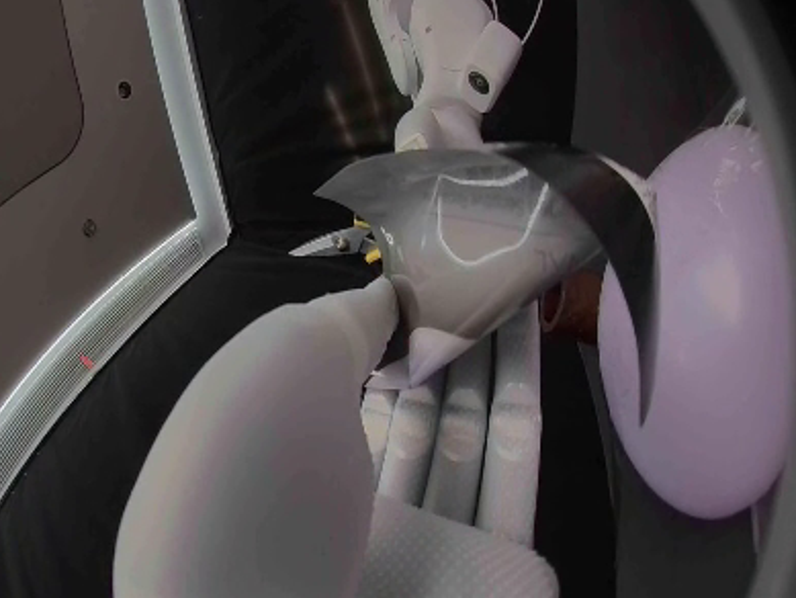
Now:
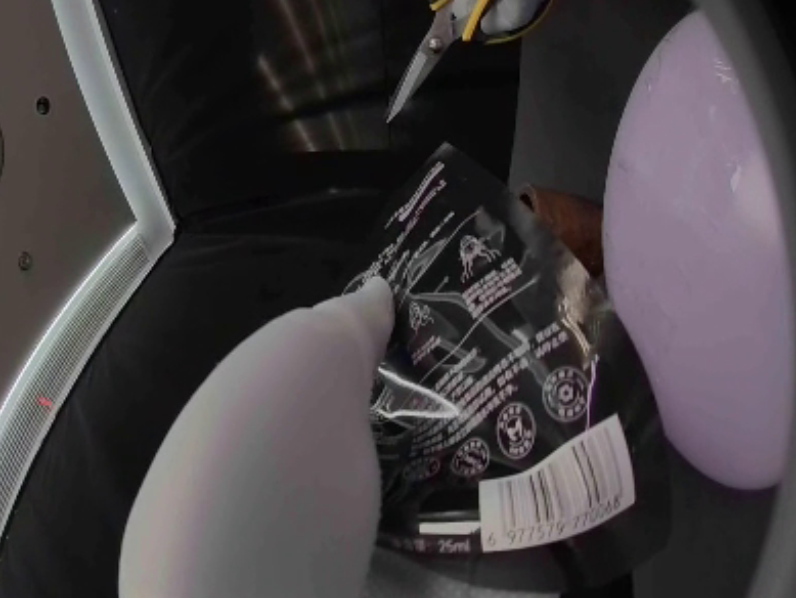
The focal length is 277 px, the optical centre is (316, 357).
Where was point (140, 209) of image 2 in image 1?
[201, 208]
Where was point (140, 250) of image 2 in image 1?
[195, 245]
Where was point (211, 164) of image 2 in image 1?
[273, 181]
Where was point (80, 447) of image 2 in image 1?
[113, 410]
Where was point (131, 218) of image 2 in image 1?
[192, 213]
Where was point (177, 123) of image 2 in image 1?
[246, 136]
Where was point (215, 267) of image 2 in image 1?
[265, 277]
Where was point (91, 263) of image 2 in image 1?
[149, 245]
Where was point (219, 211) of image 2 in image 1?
[275, 226]
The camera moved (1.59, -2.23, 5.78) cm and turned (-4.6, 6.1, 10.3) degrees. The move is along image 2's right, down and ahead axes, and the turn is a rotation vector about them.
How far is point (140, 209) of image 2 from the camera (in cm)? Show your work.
Match in image 1: (201, 208)
Lens distortion: too large to triangulate
Depth ≈ 130.4 cm
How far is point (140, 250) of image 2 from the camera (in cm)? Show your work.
Match in image 1: (195, 245)
Lens distortion: too large to triangulate
Depth ≈ 135.9 cm
